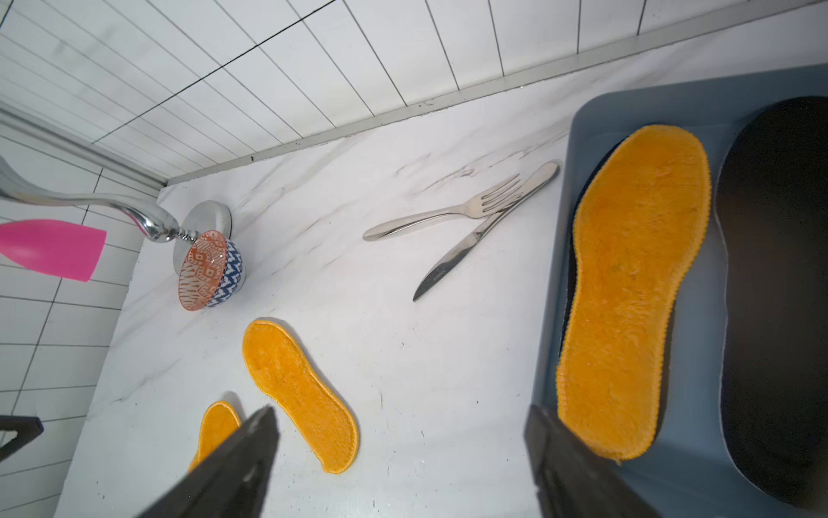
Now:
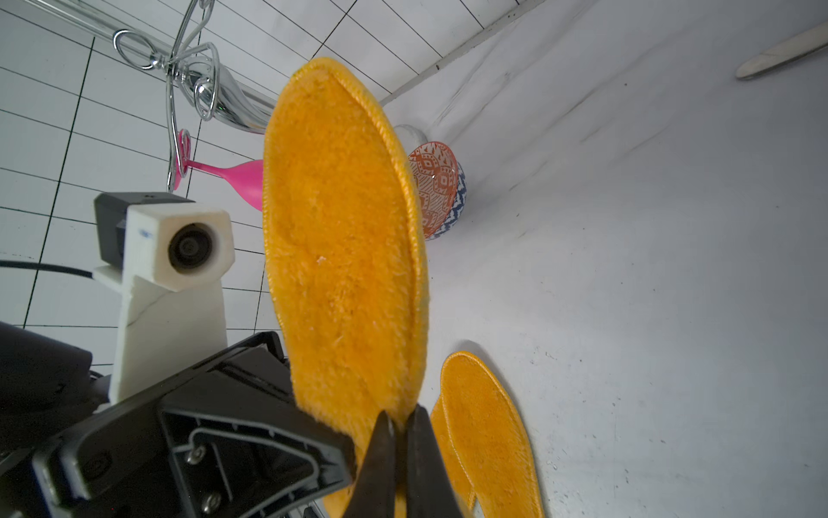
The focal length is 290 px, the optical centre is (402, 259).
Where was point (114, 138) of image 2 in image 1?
out of view
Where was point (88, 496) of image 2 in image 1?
moved
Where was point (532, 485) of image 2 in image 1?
hidden
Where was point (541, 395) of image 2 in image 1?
hidden
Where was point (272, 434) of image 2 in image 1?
moved
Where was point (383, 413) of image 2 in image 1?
moved
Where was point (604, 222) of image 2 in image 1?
[309, 308]
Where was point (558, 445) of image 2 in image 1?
hidden
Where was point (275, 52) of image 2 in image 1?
[84, 109]
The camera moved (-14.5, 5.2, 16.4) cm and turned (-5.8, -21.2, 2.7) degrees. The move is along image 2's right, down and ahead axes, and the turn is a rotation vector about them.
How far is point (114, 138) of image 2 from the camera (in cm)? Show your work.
Match in image 1: out of view, so can't triangulate
Depth by eye ≈ 53.0 cm
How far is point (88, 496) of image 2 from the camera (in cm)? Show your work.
Match in image 1: it moved, so can't triangulate
Depth by eye ≈ 9.0 cm
